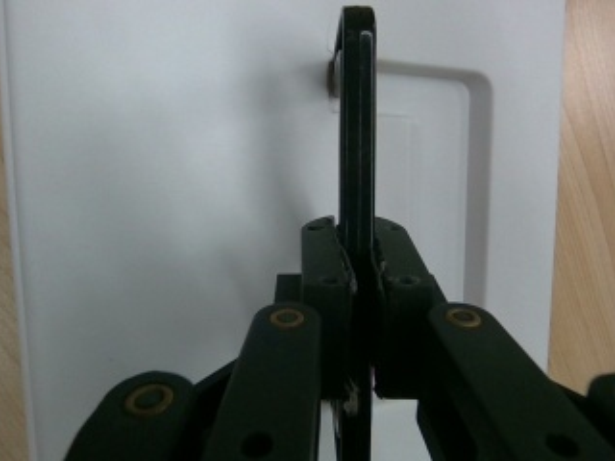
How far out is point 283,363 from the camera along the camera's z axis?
6.2 cm

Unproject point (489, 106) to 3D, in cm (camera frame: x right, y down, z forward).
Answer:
(6.3, -4.3, 14.3)

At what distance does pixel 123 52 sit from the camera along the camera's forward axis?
4.44 inches

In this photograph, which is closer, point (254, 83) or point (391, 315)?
point (391, 315)

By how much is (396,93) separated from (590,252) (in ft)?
0.450

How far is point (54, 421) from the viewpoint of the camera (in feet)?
0.438

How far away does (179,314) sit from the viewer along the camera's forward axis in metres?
0.135

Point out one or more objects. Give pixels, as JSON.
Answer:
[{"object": "thin black handle", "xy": [356, 123]}, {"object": "lid", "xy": [160, 193]}]

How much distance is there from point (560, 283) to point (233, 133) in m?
0.167

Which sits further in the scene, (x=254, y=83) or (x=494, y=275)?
(x=494, y=275)

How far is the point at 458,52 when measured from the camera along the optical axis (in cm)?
13.7

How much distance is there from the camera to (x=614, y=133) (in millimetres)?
197

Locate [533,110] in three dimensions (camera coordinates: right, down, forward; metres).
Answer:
(0.081, -0.043, 0.148)

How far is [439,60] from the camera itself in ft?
0.442

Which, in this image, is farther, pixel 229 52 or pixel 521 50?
pixel 521 50

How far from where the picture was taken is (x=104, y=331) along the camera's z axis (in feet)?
0.427

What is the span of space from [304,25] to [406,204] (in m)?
0.067
